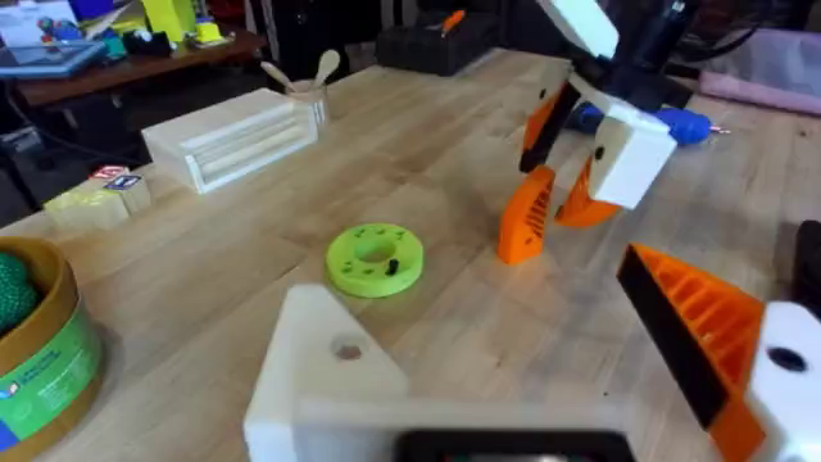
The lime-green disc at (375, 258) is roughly 0.09 m across.
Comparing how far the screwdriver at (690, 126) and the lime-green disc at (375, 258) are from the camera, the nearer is the lime-green disc.
